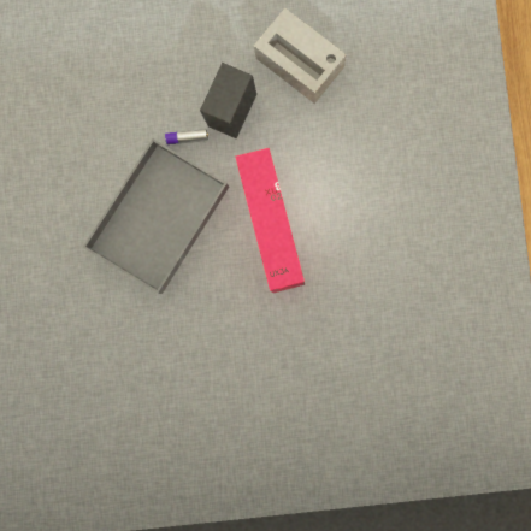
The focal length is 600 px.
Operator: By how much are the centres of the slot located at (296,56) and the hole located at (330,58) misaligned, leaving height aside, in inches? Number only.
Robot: 1.6
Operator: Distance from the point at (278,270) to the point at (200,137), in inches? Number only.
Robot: 7.9
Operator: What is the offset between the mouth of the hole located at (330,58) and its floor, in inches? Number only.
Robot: 0.5
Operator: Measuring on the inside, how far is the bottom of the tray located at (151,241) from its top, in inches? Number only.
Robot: 0.8
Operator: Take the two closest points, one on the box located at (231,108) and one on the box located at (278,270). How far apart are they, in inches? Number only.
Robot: 1.5
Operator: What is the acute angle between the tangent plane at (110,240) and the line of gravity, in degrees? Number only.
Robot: 90
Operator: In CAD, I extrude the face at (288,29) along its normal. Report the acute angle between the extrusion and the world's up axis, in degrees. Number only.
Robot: 0
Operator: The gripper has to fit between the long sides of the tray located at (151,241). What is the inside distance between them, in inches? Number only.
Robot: 3.9
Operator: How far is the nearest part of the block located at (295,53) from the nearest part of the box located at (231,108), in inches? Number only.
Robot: 1.4
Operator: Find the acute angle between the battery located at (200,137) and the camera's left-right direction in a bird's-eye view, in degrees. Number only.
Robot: 6
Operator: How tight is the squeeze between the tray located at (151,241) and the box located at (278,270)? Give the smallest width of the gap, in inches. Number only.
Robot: 0.8
